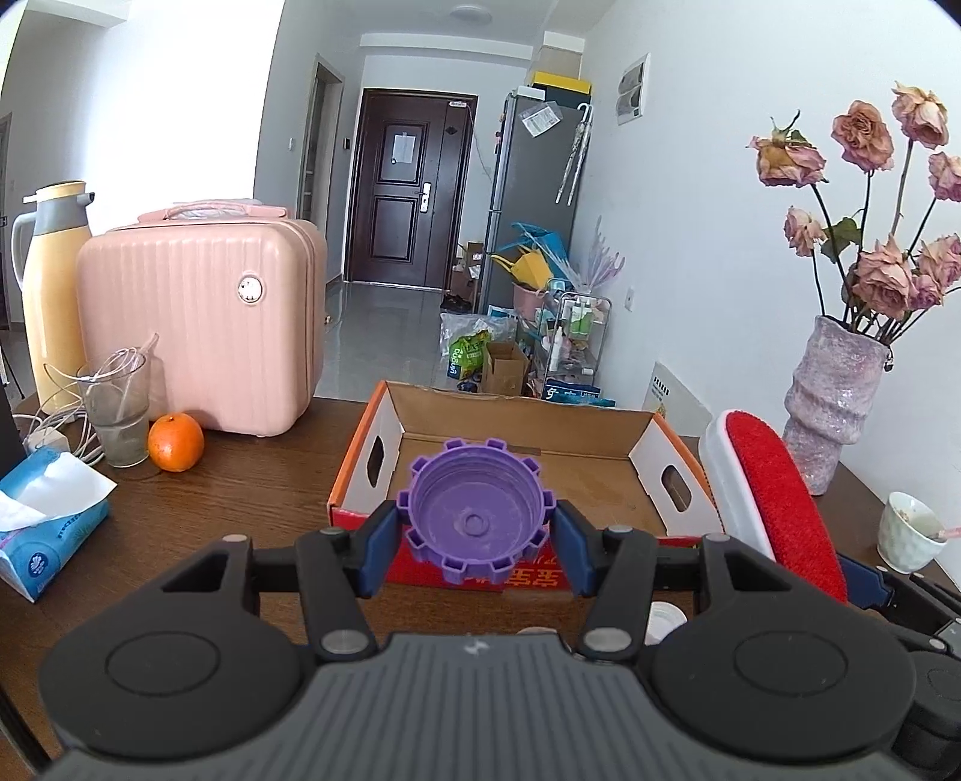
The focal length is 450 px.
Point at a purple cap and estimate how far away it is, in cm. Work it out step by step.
Location: (475, 505)
Edge pixels: (400, 511), (548, 511)
Apparent size = 548 - 400 = 148 px
Actual size: about 4.7 cm
Distance from the camera = focal length * actual size / apparent size = 450 * 4.7 / 148 = 14.3 cm
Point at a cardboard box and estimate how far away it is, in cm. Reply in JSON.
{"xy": [618, 465], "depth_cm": 52.8}
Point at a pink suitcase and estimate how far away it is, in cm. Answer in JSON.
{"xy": [228, 294], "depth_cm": 38.3}
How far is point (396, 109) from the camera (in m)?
3.819
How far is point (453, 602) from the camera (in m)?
0.317
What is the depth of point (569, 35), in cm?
264.8
